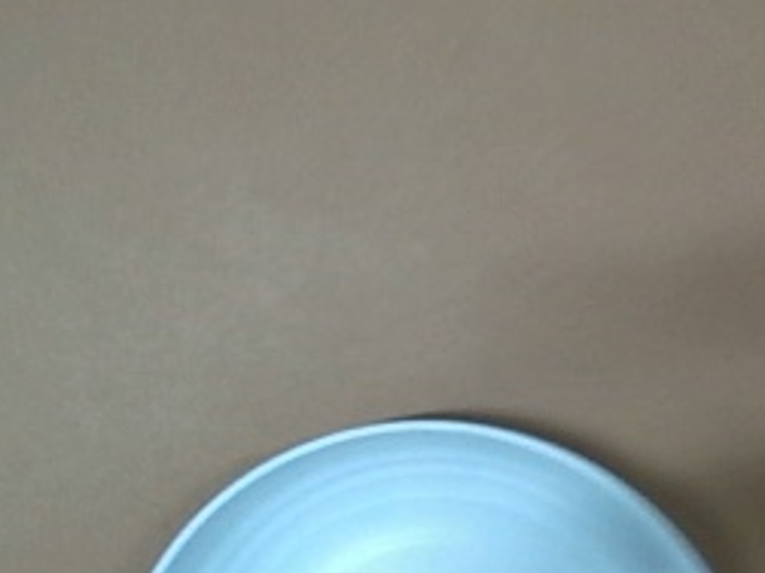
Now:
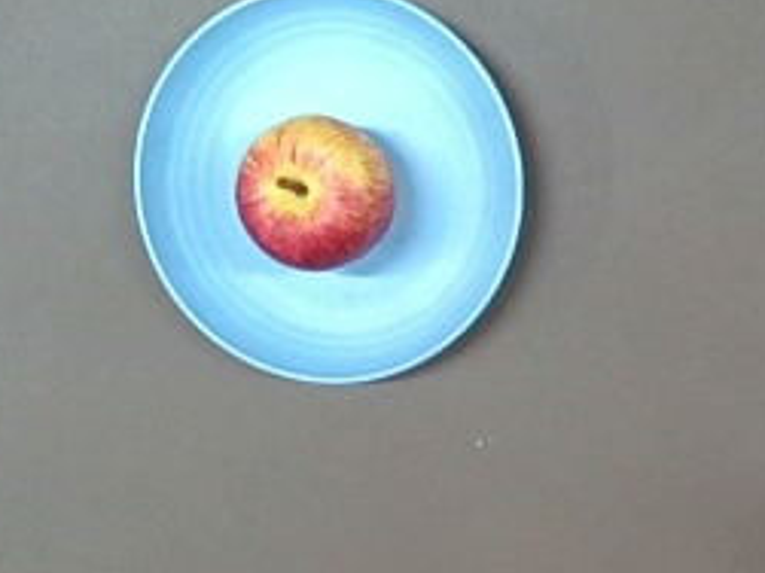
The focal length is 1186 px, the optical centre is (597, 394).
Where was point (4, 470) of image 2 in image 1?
out of view
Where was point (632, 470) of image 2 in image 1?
out of view
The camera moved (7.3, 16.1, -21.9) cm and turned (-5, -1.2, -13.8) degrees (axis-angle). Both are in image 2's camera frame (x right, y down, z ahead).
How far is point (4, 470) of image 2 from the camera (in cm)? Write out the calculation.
In image 1: out of view, so can't triangulate
Depth ≈ 65.0 cm
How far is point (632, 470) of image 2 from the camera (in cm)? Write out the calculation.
In image 1: out of view, so can't triangulate
Depth ≈ 63.0 cm
